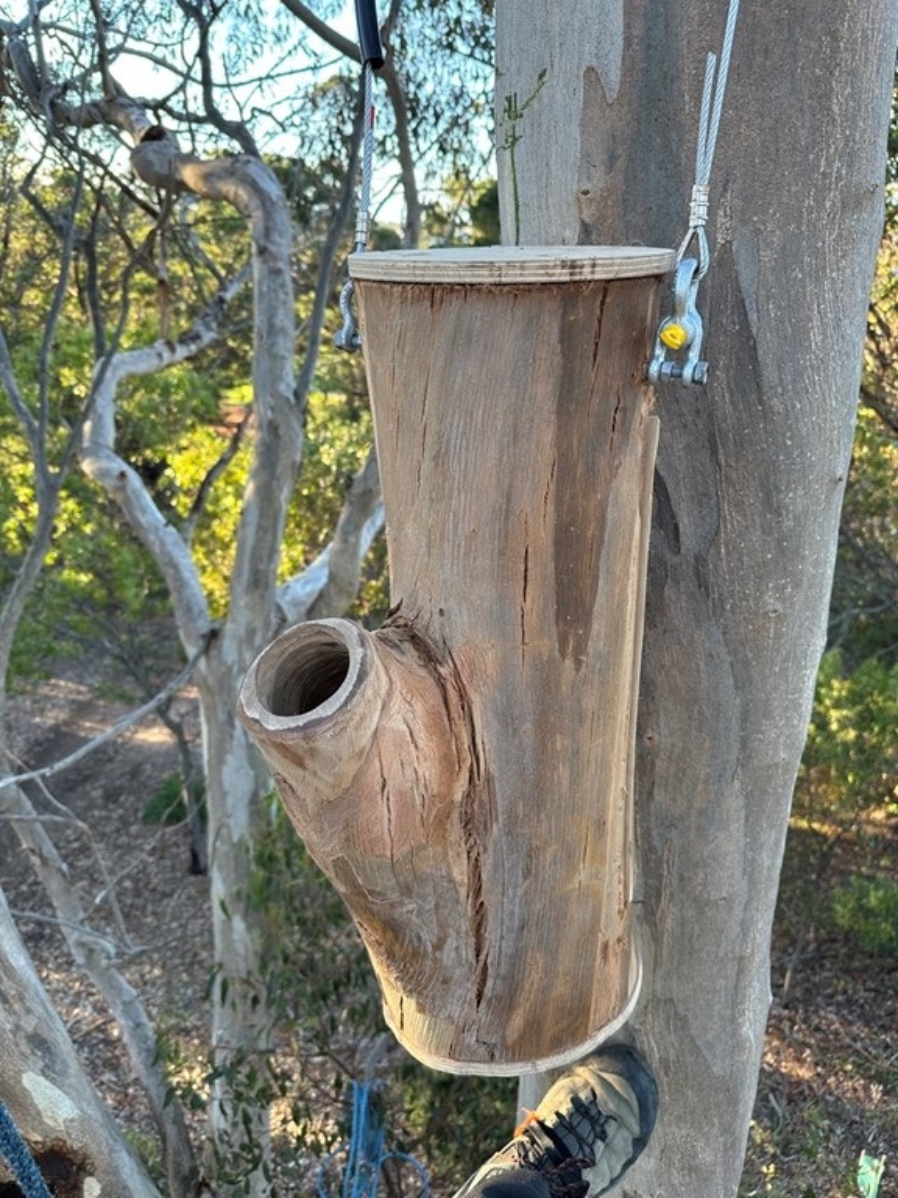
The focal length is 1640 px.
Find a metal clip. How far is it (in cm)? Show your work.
Position in the image: (682, 333)
Edges: (675, 381), (689, 258)
Apparent size = sqrt((689 - 675)**2 + (381 - 258)**2) = 124 px
True size ~ 9.0 cm
Distance from the camera = focal length * true size / apparent size = 1640 * 9.0 / 124 = 119.0 cm
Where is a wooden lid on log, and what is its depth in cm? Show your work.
Position in the image: (512, 264)
Edges: (350, 267), (671, 261)
Apparent size = sqrt((671 - 350)**2 + (267 - 261)**2) = 321 px
True size ~ 23.0 cm
Distance from the camera = focal length * true size / apparent size = 1640 * 23.0 / 321 = 117.5 cm
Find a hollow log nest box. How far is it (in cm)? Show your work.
Position in the image: (490, 652)
Edges: (465, 1070), (515, 253)
Apparent size = sqrt((515 - 465)**2 + (1070 - 253)**2) = 819 px
True size ~ 62.8 cm
Distance from the camera = focal length * true size / apparent size = 1640 * 62.8 / 819 = 125.8 cm
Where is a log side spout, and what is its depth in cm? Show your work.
Position in the image: (382, 801)
Edges: (323, 620), (451, 1053)
Apparent size = sqrt((451 - 323)**2 + (1053 - 620)**2) = 452 px
True size ~ 34.1 cm
Distance from the camera = focal length * true size / apparent size = 1640 * 34.1 / 452 = 123.7 cm
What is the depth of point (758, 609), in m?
1.393
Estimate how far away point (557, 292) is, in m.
1.173
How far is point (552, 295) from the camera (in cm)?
117.5
